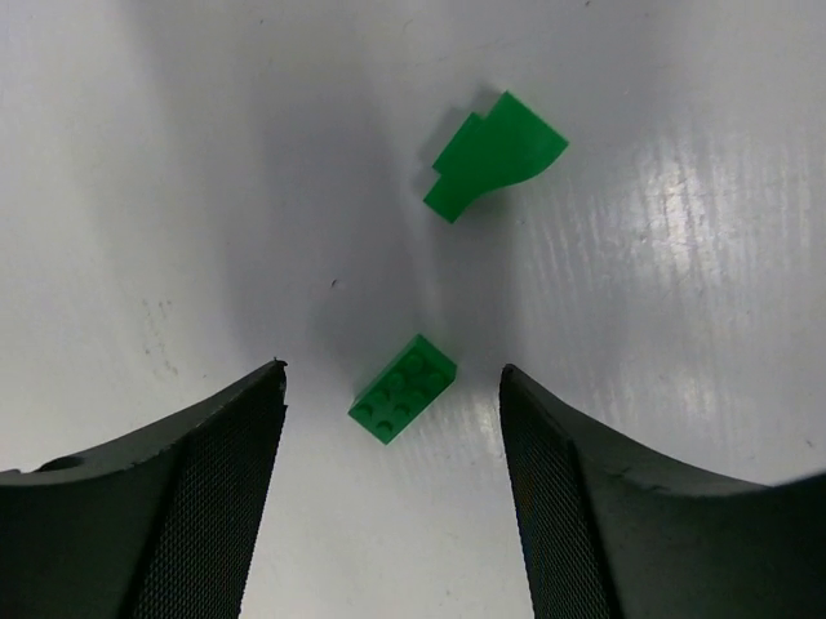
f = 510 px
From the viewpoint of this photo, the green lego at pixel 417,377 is 14.9 cm away.
